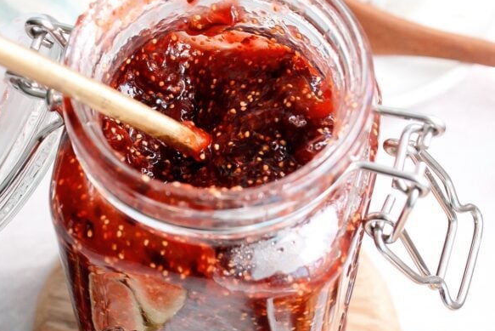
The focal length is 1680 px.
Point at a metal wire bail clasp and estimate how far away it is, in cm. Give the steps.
Location: (407, 196)
Edges: (397, 109), (448, 307)
Size in pixels = √((448 − 397)² + (307 − 109)²) = 204 px
Real size ≈ 5.0 cm
Distance from the camera = focal length × real size / size in pixels = 1680 × 5.0 / 204 = 41.2 cm
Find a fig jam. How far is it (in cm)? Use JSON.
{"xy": [211, 220], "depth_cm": 38.1}
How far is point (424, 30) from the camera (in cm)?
52.6
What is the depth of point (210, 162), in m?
0.40
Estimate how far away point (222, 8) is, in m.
0.42
